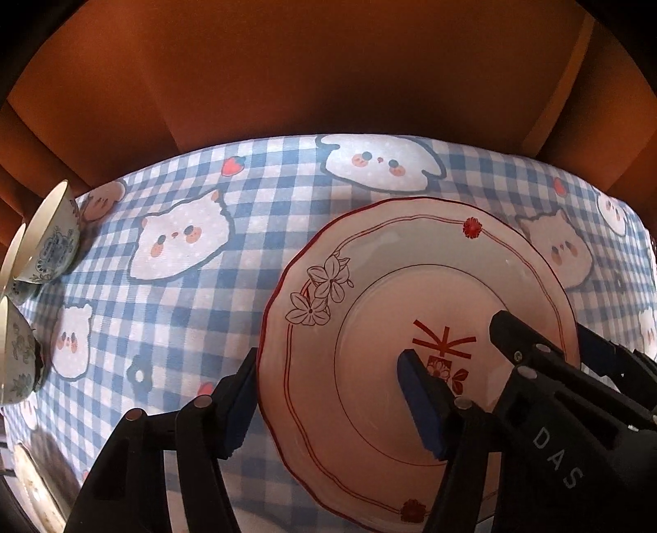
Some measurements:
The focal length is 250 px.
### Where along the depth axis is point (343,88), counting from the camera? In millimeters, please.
About 161 mm

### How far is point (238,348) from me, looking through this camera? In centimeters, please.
About 13.6 cm

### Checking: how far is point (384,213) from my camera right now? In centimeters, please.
About 12.4 cm

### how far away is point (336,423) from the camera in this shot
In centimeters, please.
About 9.9 cm

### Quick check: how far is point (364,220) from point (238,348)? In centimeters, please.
About 9.9 cm

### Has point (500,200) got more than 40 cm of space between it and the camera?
No

